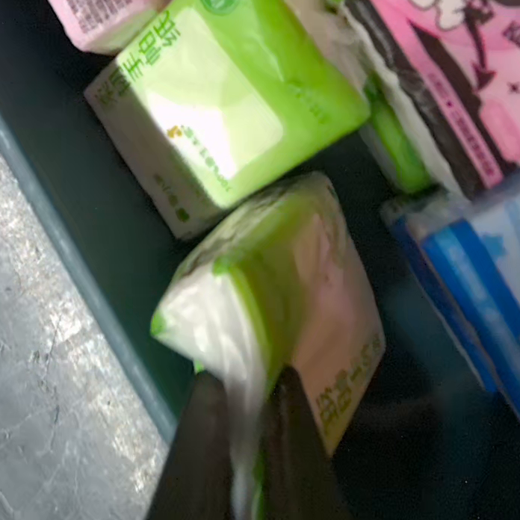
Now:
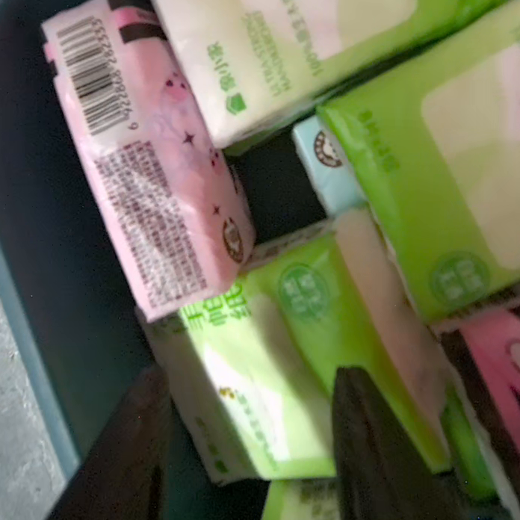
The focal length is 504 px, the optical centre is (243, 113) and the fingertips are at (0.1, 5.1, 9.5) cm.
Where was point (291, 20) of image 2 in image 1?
out of view
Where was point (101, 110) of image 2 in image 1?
out of view
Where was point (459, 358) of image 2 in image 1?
[363, 12]
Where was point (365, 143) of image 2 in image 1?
out of view
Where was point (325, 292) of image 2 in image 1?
out of view
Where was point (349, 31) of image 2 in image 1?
out of view
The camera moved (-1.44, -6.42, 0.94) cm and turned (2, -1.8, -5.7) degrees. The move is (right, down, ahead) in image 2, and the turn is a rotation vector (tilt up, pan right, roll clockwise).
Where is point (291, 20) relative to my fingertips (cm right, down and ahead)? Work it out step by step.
In image 1: out of view, so can't triangulate
Estimated depth ≈ 11.5 cm
Right of the camera = (x - centre x) * depth / focal length = (291 - 243) * 11.5 / 504 = 1.1 cm
Down from the camera = (y - centre y) * depth / focal length = (20 - 113) * 11.5 / 504 = -2.1 cm
Offset = (right, down, depth) - fingertips = (1.1, -2.1, 11.5) - (0.1, 5.1, 9.5) = (1.0, -7.2, 2.0) cm
Between the fingers? no
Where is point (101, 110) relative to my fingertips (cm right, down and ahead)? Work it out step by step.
In image 1: out of view, so can't triangulate
Estimated depth ≈ 12.2 cm
Right of the camera = (x - centre x) * depth / focal length = (101 - 243) * 12.2 / 504 = -3.4 cm
Down from the camera = (y - centre y) * depth / focal length = (110 - 113) * 12.2 / 504 = -0.1 cm
Offset = (right, down, depth) - fingertips = (-3.4, -0.1, 12.2) - (0.1, 5.1, 9.5) = (-3.5, -5.2, 2.7) cm
Between the fingers? no
